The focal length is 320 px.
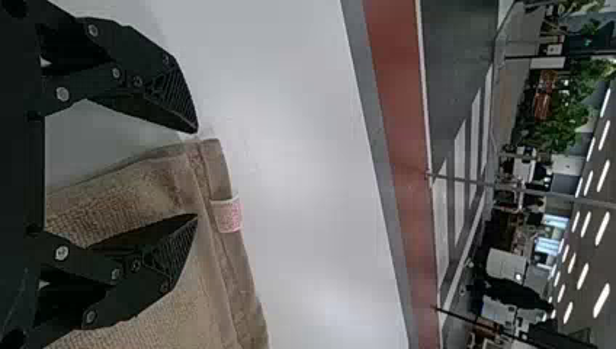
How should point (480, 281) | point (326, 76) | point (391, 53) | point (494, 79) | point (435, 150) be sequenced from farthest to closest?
point (480, 281), point (494, 79), point (435, 150), point (391, 53), point (326, 76)

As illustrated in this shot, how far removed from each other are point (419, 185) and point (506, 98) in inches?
232.93

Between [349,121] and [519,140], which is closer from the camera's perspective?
[349,121]

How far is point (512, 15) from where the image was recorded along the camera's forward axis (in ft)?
20.65

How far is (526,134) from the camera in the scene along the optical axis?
9144mm

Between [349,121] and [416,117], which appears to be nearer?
[349,121]

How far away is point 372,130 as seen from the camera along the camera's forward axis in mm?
2220

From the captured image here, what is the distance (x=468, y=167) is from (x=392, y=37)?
384.2cm

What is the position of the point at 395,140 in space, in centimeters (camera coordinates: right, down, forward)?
(72.3, -27.1, 259.5)

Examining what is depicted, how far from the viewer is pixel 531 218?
9.27m

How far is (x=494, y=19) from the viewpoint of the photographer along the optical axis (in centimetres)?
527.6

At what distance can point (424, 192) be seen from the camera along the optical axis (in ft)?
11.48

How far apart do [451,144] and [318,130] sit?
4.25 metres

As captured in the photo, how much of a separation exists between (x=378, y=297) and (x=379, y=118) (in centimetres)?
187.8

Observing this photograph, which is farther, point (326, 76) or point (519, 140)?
point (519, 140)

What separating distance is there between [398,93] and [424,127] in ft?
2.69

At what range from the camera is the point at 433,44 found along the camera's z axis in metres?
2.97

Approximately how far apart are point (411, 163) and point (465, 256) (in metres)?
4.70

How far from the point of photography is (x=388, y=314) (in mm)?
597

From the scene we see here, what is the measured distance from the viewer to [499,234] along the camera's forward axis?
830.7 cm

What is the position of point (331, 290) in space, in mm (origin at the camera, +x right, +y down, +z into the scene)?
(32, 157, 423)

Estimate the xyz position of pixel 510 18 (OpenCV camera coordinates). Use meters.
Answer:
(3.997, -3.061, 6.147)

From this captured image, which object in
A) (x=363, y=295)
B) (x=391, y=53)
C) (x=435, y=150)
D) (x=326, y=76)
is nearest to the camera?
(x=326, y=76)
